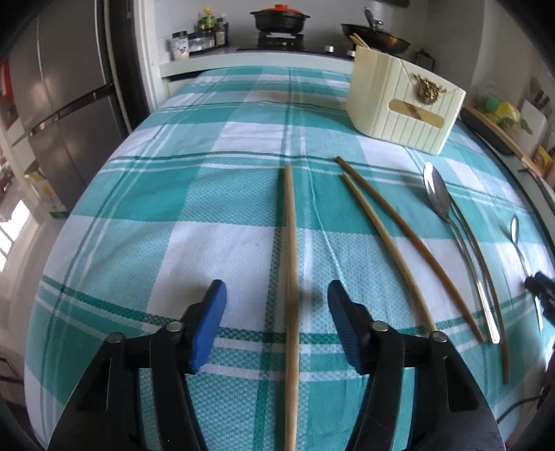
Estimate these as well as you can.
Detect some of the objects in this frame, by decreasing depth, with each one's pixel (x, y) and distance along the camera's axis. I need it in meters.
- white knife block: [383, 103]; 0.217 m
- metal spoon: [438, 195]; 0.178 m
- wooden chopstick: [292, 344]; 0.107 m

